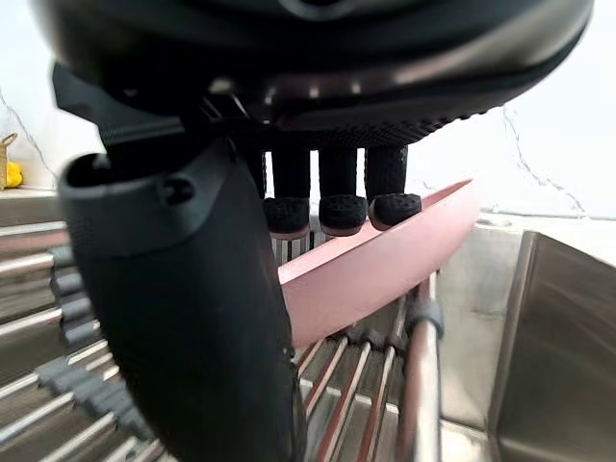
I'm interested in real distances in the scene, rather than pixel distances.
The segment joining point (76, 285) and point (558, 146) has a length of 49 cm.
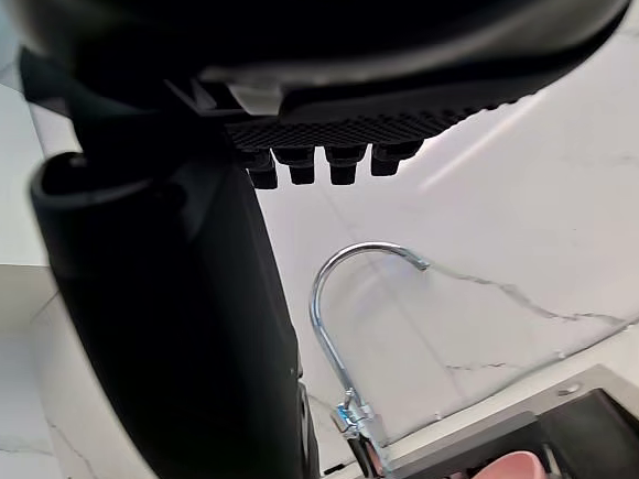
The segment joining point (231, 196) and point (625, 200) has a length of 63 cm.
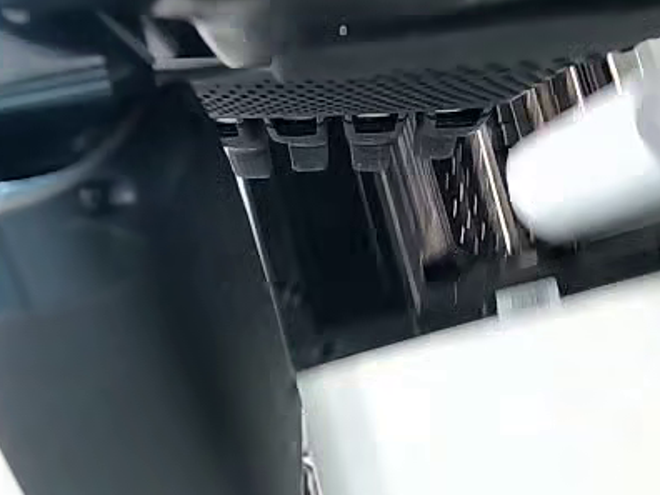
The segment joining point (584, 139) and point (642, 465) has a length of 25 cm.
